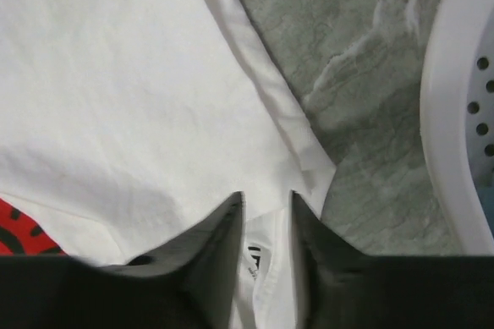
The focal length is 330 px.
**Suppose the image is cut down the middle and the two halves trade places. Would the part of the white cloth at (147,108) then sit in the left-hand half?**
no

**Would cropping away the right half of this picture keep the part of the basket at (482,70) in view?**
no

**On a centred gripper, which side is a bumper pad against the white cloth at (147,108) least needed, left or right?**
right

